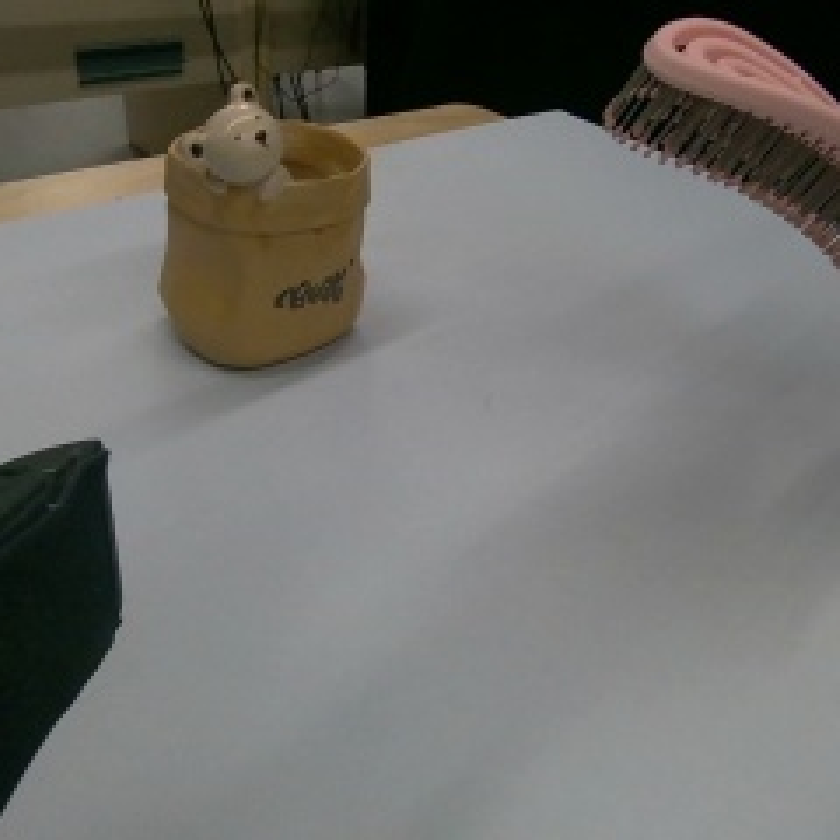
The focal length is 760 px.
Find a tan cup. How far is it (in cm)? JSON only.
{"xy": [264, 271], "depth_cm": 28.1}
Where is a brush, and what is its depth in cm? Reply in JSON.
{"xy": [722, 110], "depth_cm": 20.6}
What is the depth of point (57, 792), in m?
0.175
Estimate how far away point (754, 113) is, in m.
0.202
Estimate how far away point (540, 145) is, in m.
0.575
